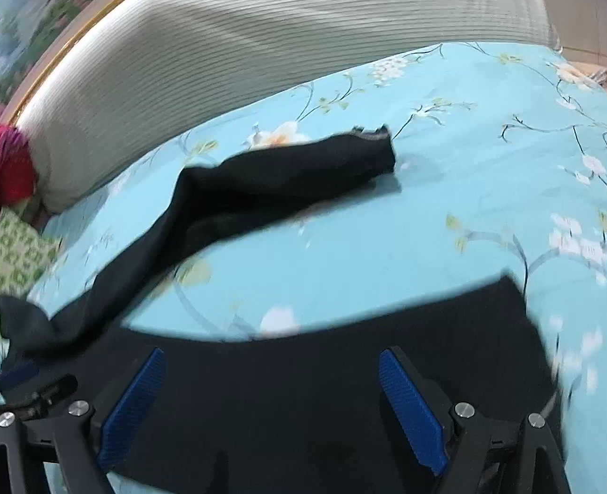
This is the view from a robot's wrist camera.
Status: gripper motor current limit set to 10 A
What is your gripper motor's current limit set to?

It's set to 10 A

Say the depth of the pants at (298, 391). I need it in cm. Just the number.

14.4

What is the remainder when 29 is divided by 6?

The remainder is 5.

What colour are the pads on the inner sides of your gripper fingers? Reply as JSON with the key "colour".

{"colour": "blue"}

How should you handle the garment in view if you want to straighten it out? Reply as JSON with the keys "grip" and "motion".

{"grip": "pinch a loose edge of the fabric gently", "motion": "lift slightly and pull slowly so the folds flatten without dragging the sheet"}

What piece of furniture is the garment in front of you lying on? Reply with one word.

Bed

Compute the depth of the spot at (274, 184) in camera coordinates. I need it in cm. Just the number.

26.1

